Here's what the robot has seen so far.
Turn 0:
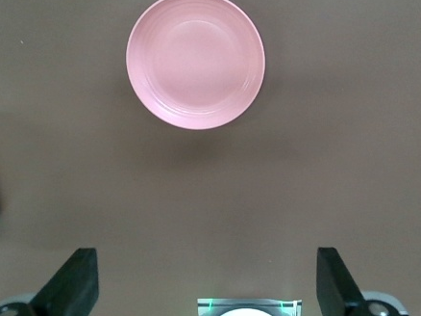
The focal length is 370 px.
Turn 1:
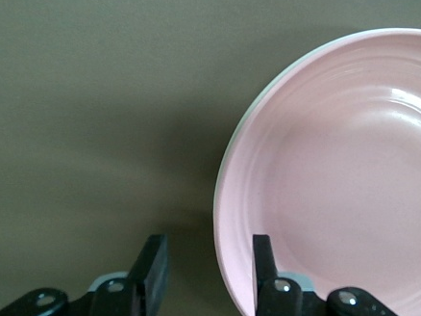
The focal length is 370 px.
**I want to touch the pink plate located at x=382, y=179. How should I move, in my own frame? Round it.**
0.10 m to the right, 0.02 m up, 0.07 m forward

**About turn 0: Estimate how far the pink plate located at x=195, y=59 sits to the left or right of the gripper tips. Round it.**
0.04 m to the left

